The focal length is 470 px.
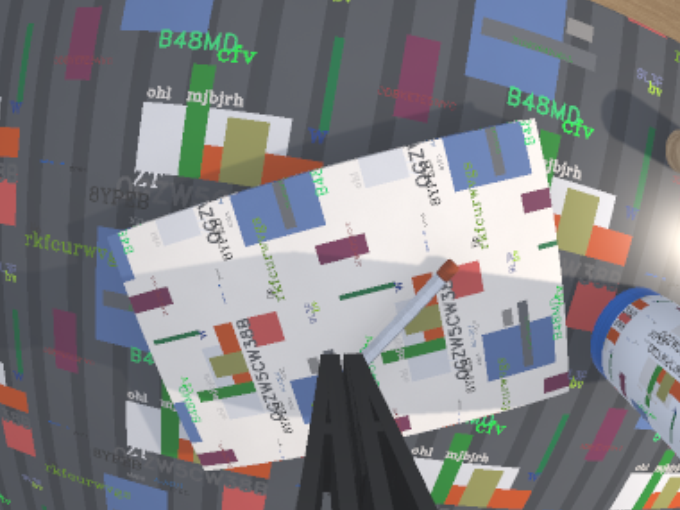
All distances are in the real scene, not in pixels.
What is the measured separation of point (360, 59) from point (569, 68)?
4.28 inches

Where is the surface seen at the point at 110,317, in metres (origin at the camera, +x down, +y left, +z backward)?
(0.035, 0.132, -0.243)

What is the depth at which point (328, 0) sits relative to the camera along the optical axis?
204 millimetres

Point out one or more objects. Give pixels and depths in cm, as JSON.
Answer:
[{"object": "pencil", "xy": [410, 310], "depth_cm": 21.3}, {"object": "book", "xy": [344, 281], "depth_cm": 21.8}]

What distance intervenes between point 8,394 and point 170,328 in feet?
0.53

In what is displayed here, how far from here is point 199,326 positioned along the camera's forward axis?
0.22 meters

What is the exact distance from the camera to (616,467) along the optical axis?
266 millimetres

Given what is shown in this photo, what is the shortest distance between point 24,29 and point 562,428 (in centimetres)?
40.4

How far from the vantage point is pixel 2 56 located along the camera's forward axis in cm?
20.7

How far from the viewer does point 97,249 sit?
0.23 meters

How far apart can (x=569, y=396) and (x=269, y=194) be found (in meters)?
0.21

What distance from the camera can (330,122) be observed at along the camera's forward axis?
21.9 cm

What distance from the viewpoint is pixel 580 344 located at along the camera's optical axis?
244mm

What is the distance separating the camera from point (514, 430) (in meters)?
0.26

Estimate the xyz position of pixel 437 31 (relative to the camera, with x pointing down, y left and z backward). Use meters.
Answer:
(-0.109, -0.049, -0.207)
